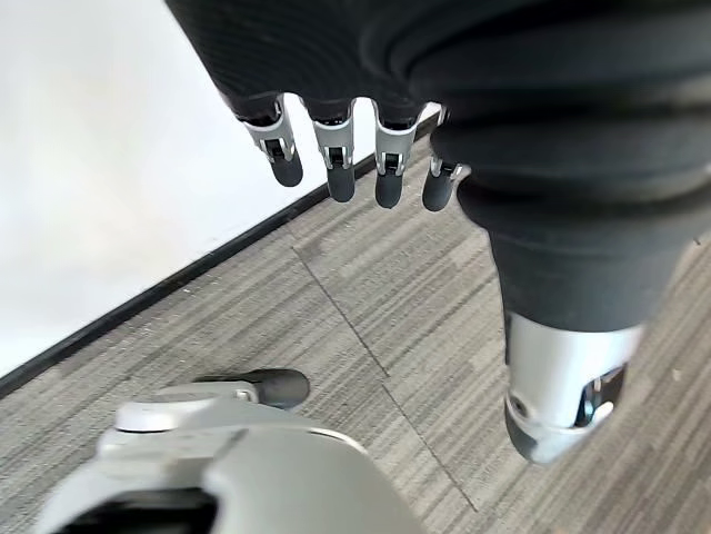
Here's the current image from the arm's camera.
Need to know the nearer one: the spot at pixel (674, 288) or the spot at pixel (231, 302).

the spot at pixel (231, 302)

what depth is the spot at pixel (420, 305) at

69.0 cm

Say the depth of the spot at pixel (73, 428).

50.4 cm

What's the depth to the spot at pixel (216, 349)?

57.3 cm

